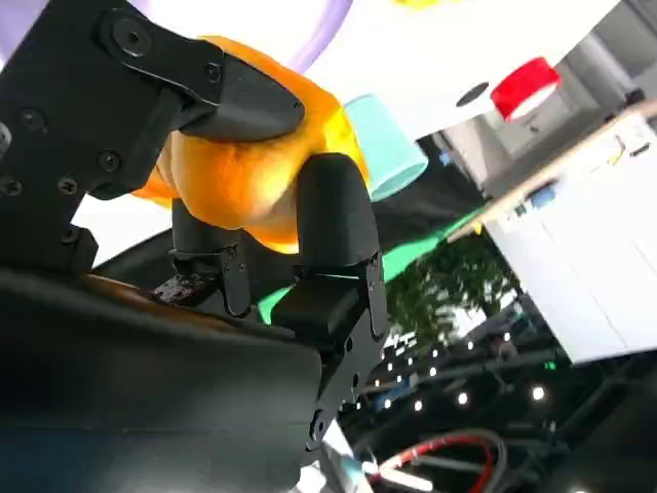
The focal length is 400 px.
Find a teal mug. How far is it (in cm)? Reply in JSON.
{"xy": [385, 149], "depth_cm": 41.7}
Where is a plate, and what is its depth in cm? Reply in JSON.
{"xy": [323, 35], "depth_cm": 27.7}
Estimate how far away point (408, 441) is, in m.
4.740
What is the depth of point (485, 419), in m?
4.226
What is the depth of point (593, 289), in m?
2.418
